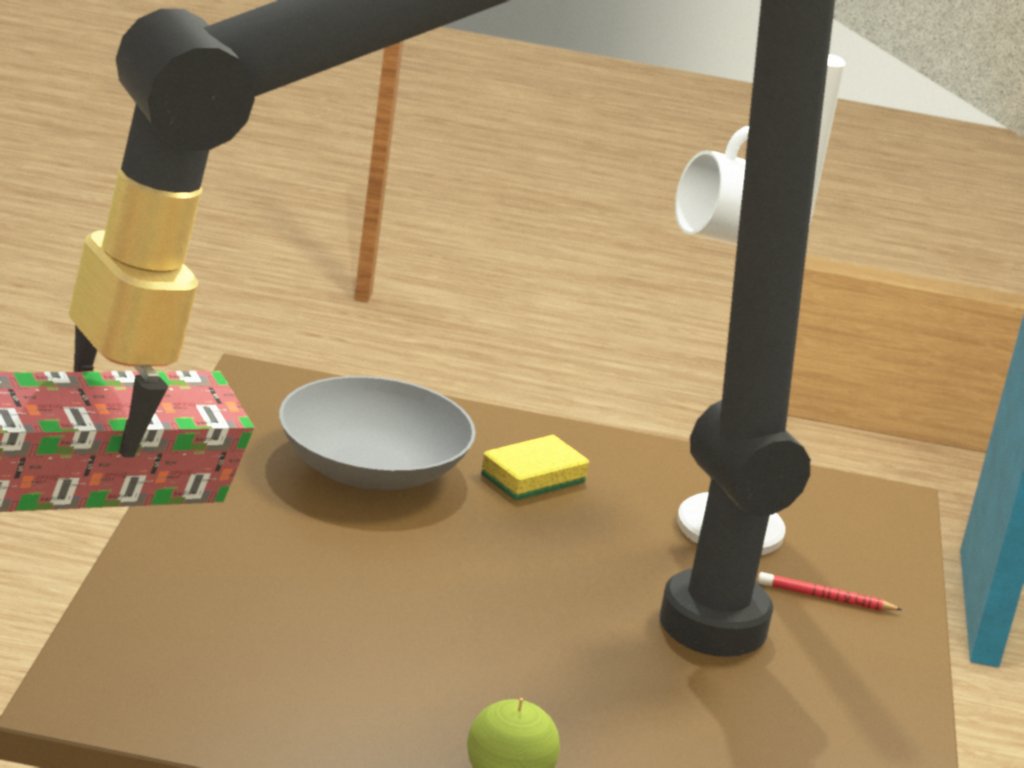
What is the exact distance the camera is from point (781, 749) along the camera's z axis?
1753mm

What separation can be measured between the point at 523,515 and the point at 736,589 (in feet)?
0.84

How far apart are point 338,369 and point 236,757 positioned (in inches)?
106.87

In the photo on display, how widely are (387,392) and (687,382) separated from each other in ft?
7.97

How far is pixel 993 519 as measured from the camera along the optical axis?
146.66 inches

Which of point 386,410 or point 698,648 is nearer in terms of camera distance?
point 698,648

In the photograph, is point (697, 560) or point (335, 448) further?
point (335, 448)

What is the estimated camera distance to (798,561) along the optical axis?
2.02 meters

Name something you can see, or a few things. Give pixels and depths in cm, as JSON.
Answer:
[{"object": "bowl", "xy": [376, 431], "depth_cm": 211.4}]

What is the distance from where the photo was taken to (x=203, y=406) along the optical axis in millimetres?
1577

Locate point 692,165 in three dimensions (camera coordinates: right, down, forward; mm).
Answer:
(164, -198, 2005)

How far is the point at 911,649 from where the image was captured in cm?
191.5

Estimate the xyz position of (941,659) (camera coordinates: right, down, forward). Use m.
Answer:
(0.371, 0.238, 1.907)

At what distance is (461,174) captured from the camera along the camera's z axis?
17.615ft

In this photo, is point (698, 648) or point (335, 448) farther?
point (335, 448)

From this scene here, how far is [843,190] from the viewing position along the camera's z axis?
18.523 feet

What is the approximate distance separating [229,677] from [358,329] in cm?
280.1

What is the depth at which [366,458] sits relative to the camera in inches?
81.64
